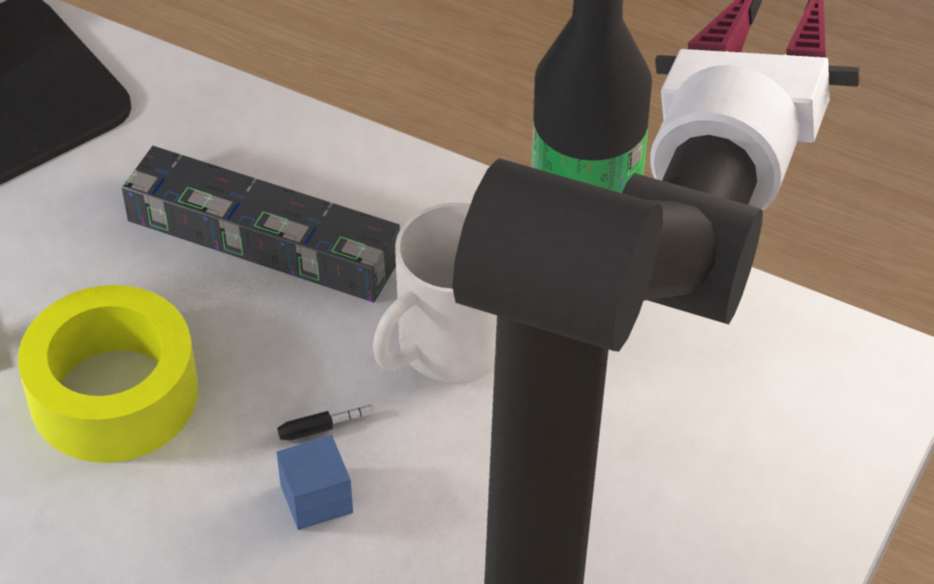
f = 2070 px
i need the depth for point (144, 559)
Report lengths in metres. Reply in plain English.
It's 1.32 m away.

How far from the camera would you say the plug seen at (318, 423) is (metres)? Reply in plain English.
It's roughly 1.38 m from the lens.

Please tell me whether the box seen at (262, 223) or point (649, 167) is farther from the camera. Reply in plain English.
Point (649, 167), I'd say.

Tell me the distance from the camera to the mug seen at (433, 311). Report lengths in metres. Reply in plain English.
Roughly 1.36 m.

Point (715, 300) and point (630, 447): which of them is farther from the lens? Reply in plain English.
Point (630, 447) is the farther one.

Which is further into the scene, point (803, 275) or point (410, 250)? Reply in plain English.
Point (803, 275) is further.

